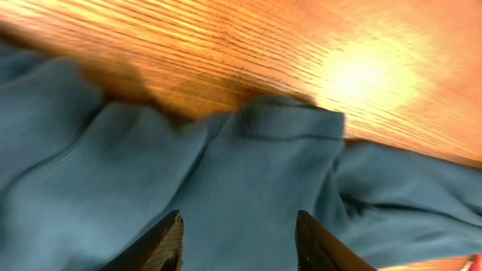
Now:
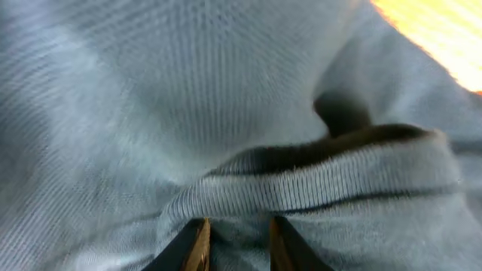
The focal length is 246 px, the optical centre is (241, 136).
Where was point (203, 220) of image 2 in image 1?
on the gripper
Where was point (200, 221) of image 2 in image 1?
on the gripper
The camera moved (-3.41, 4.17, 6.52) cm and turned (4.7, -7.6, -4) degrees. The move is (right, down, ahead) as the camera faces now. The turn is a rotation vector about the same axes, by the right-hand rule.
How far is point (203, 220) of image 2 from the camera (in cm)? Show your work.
Match in image 1: it moves with the camera, so can't triangulate
Depth by eye ~ 8.5 cm
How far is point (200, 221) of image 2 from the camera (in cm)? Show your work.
Match in image 1: it moves with the camera, so can't triangulate
Depth by eye ~ 8.2 cm
